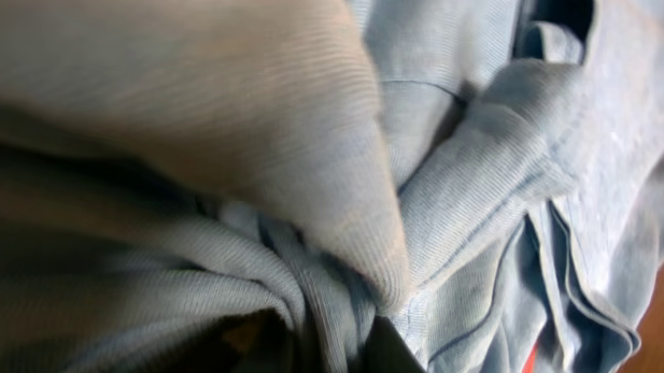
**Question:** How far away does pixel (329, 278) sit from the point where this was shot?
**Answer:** 3.3 in

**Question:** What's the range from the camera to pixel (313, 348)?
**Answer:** 3.3 in

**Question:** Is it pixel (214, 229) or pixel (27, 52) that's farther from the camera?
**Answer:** Pixel (214, 229)

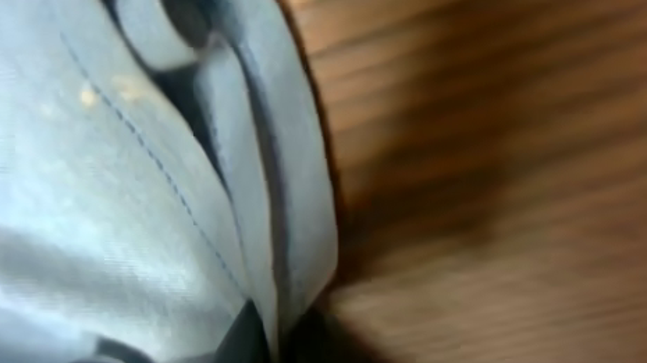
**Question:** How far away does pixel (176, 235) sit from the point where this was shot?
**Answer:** 3.8 in

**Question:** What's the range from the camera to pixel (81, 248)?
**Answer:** 4.0 in

